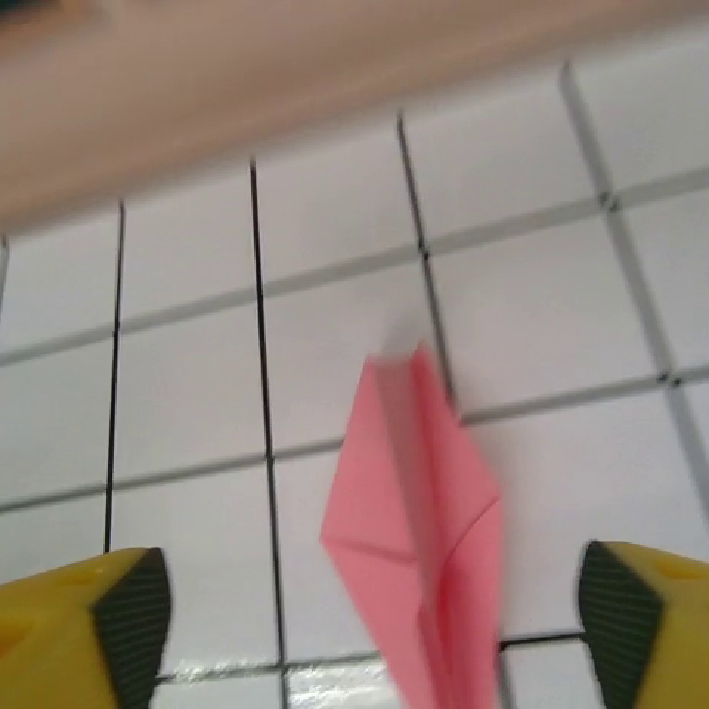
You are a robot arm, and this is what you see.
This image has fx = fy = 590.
> In this image, how far are the gripper's fingertips from the pink paper plane near <412, 538>? Tell me briefly.
Close to 17 centimeters.
